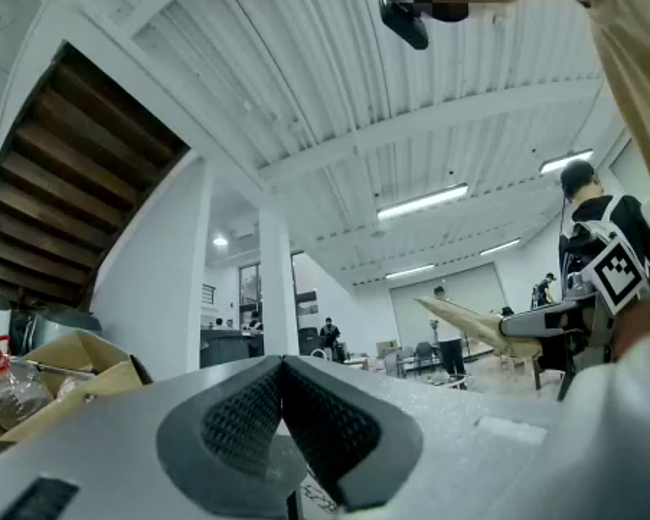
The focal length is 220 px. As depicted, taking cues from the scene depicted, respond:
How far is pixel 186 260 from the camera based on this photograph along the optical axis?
127.5cm

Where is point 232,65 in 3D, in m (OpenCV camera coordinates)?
(-0.607, -1.410, 1.135)

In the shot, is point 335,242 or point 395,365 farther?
point 395,365

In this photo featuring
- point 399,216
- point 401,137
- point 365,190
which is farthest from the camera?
point 399,216

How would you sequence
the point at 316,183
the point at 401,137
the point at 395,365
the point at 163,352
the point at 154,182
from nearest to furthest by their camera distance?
the point at 163,352
the point at 154,182
the point at 401,137
the point at 316,183
the point at 395,365

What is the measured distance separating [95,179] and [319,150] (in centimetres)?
203.6

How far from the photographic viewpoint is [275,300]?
77.90 inches

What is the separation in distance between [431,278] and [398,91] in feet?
17.641

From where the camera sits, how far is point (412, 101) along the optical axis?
5.654 feet

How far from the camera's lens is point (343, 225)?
360.8cm

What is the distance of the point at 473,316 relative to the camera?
0.998 feet

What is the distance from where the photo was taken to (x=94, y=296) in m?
1.631

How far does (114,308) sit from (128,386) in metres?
1.529

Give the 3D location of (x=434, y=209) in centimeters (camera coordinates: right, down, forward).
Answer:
(188.6, -83.1, 358.7)

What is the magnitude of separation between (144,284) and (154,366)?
66.4cm

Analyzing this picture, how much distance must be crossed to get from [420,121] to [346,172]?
95.9 centimetres

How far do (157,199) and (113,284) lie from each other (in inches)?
38.90

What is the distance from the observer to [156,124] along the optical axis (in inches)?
50.36

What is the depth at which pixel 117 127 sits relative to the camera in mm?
1036

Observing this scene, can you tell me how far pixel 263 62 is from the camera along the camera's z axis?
118.8cm

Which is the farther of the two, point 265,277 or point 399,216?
point 399,216

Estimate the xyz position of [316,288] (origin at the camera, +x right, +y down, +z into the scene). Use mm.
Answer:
(-249, 865, 6526)
